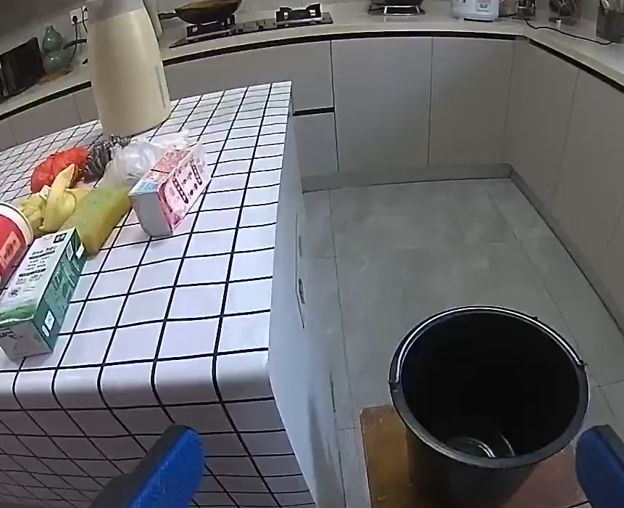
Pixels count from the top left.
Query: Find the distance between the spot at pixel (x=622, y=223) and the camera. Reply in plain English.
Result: 119.7 cm or so.
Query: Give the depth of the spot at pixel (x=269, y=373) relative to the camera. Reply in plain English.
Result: It's 28.4 cm away.
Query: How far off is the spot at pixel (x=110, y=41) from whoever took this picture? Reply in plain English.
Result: Depth: 60.4 cm.
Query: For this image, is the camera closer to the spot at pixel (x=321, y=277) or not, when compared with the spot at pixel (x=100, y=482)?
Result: No.
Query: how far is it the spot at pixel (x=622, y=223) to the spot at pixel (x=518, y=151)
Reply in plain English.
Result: Around 83.4 cm.
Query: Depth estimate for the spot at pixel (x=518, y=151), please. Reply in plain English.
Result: Somewhere near 193.3 cm.
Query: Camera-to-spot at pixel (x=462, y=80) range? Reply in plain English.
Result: Roughly 184.5 cm.
